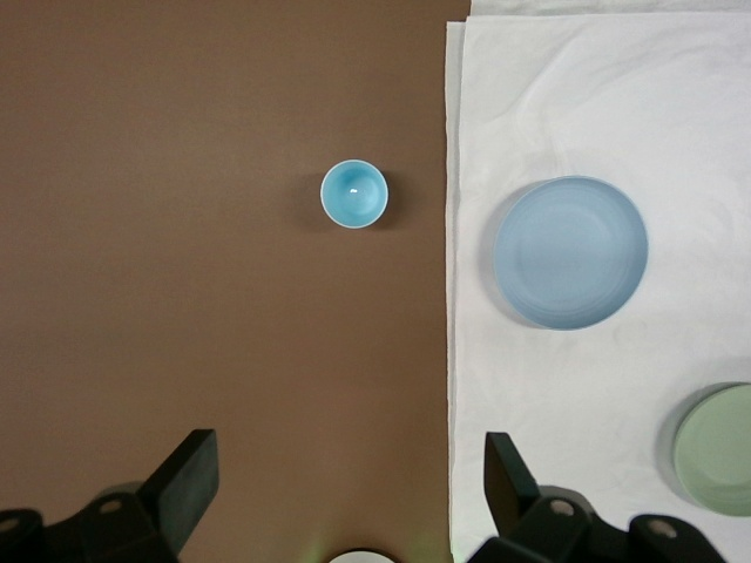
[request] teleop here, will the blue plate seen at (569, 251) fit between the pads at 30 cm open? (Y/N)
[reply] Y
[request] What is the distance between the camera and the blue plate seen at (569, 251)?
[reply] 59 cm
